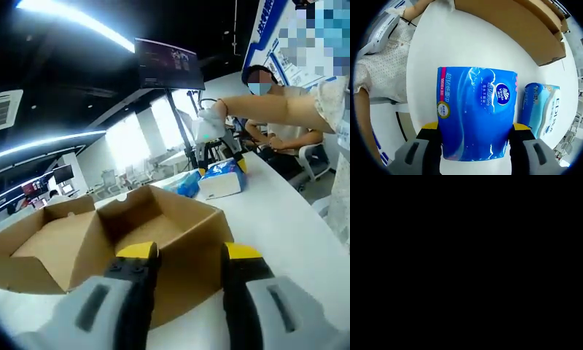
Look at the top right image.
Question: please estimate depth for the blue tissue pack at pixel (476, 111)
No need to be exact.
Answer: 3in

Question: Work out how far the white table at pixel (459, 46) is from the camera's viewpoint. No need to be exact.
Answer: 6in

Question: Camera distance of the surface at (507, 110)? No need to be exact.
Answer: 3in

Question: If you stretched a string from the blue tissue pack at pixel (476, 111) straight to the white table at pixel (459, 46), how long would it be? No need to be exact.
Answer: 5in

Question: Which is farther from the spot the photo was taken from, the surface at (432, 124) or the surface at (430, 86)?
Answer: the surface at (430, 86)

Question: How much distance separates the camera from the surface at (475, 103)? No need to be exact.
Answer: 3in

